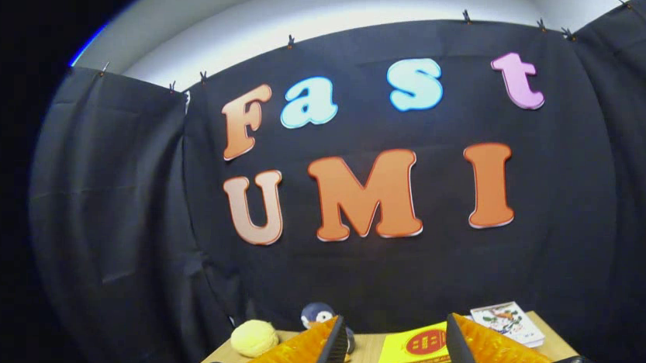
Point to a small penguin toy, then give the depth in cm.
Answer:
(317, 313), 63.0 cm

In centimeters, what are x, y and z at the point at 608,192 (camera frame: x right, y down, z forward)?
(98.4, -0.8, 46.9)

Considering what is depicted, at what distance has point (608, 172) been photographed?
47.3cm

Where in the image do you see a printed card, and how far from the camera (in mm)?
[508,322], 425 mm

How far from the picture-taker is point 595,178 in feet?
1.646

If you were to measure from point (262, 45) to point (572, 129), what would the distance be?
1536 mm

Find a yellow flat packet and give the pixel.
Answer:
(416, 348)

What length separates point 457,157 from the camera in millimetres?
722

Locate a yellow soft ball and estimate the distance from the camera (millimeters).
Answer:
(254, 337), 640 millimeters

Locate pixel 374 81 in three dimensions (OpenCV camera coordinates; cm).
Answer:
(16.5, -42.8, 86.8)

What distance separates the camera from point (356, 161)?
857 mm

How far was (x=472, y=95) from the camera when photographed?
71.8 cm

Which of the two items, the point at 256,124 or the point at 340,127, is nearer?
the point at 340,127

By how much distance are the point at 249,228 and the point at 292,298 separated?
37.3 centimetres

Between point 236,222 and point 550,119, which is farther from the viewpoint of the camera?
point 236,222

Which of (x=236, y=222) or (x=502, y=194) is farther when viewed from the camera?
(x=236, y=222)

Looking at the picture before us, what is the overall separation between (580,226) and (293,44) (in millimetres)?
1490

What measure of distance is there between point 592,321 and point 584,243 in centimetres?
42.1

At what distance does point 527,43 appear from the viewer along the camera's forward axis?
2.084 ft

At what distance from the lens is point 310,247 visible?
905 millimetres

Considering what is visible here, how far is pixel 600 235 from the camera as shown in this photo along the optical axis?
467mm
